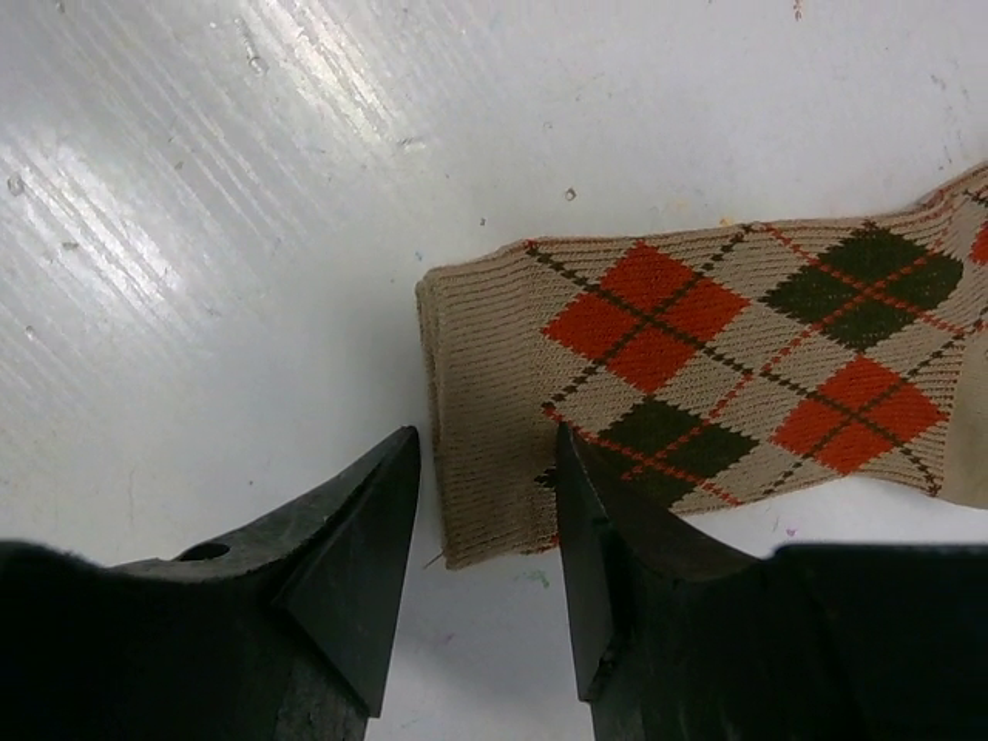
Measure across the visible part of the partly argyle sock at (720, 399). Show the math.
True size: about 7.5 cm
Opposite edges: (701, 232), (733, 503)
Size in pixels = sqrt((733 - 701)^2 + (503 - 232)^2) = 273 px
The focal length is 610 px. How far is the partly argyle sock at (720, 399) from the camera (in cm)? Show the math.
Distance = focal length * true size / size in pixels = 610 * 7.5 / 273 = 16.8 cm
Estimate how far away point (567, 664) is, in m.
0.176
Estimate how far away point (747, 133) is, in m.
0.154
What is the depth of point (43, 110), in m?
0.119
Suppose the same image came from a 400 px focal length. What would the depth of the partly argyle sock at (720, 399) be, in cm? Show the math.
Distance = focal length * true size / size in pixels = 400 * 7.5 / 273 = 11.0 cm
